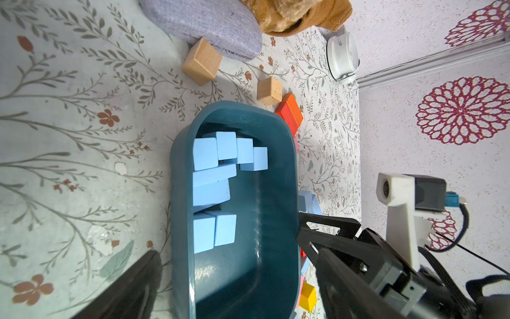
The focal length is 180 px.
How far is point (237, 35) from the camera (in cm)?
21.3
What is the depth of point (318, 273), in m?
0.10
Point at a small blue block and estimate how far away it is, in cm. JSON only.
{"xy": [225, 137], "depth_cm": 19.1}
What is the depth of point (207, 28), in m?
0.19
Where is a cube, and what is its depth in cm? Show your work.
Pixel: (200, 65)
Edges: (189, 76), (215, 50)
Span in the image = √((215 − 189)² + (76 − 50)²) = 37 px
Real span ≈ 4.0 cm
Distance from the camera = focal length × real span / span in the image = 180 × 4.0 / 37 = 19.5 cm
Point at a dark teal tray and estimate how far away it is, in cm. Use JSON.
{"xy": [238, 280], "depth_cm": 23.8}
